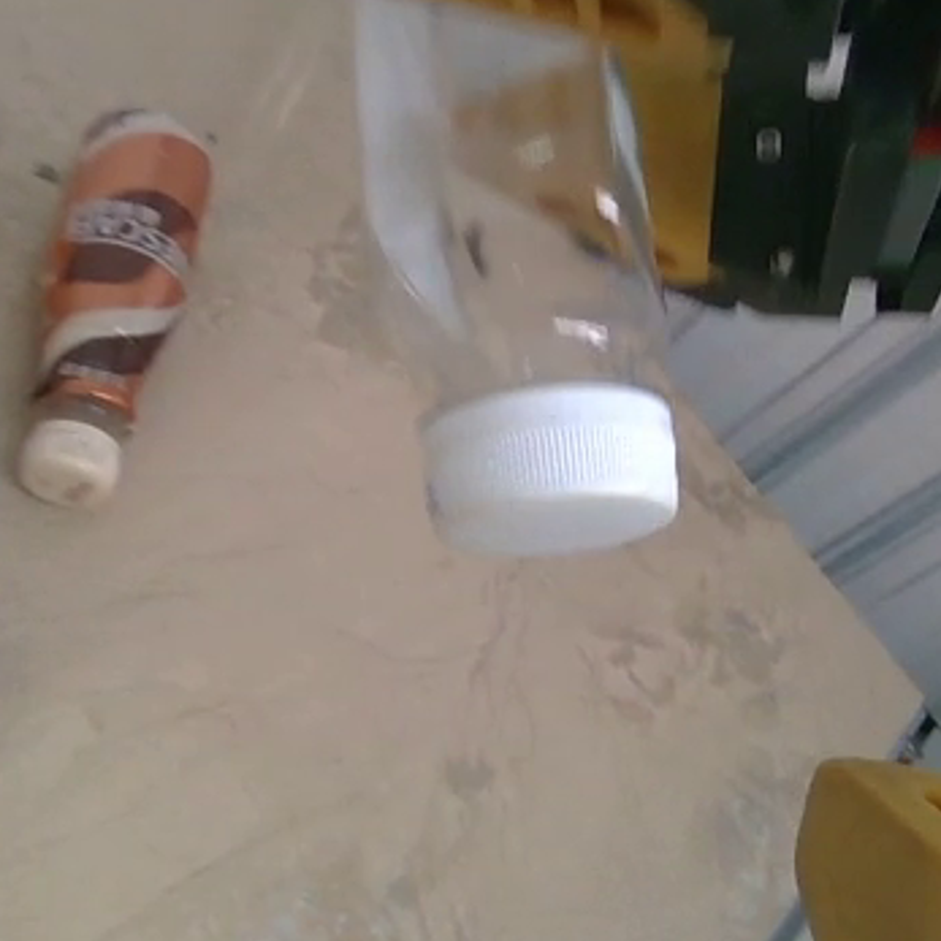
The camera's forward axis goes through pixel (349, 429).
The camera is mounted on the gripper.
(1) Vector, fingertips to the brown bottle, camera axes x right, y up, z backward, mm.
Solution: (-85, 84, -286)
